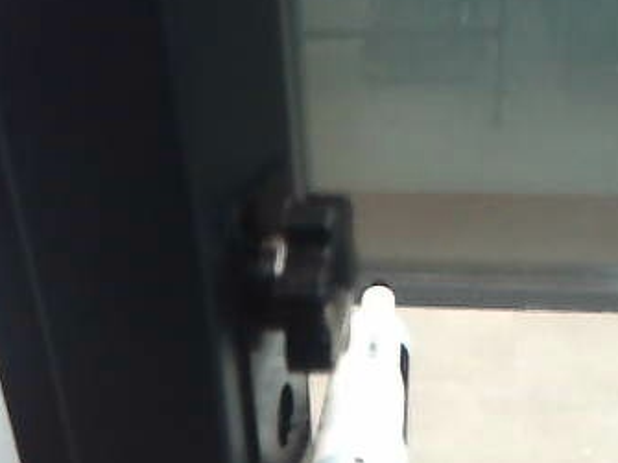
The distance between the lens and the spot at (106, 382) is 0.098 metres.
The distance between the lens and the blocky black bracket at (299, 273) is 0.099 metres.
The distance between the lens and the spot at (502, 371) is 1.634 metres.
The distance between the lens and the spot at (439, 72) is 1.692 metres.
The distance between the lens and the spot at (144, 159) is 0.085 metres.
